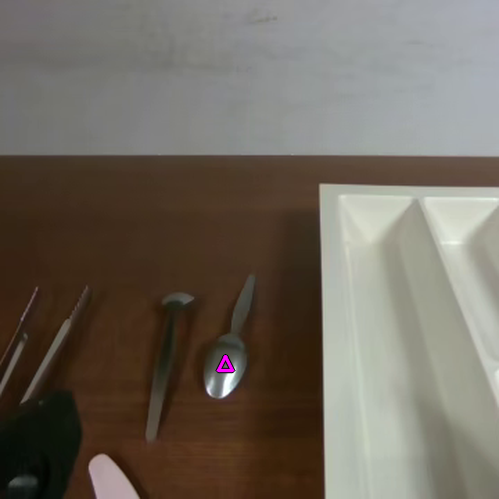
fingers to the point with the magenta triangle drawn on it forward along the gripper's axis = 0.167 metres.
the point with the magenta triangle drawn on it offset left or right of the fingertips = 0.047 metres left.
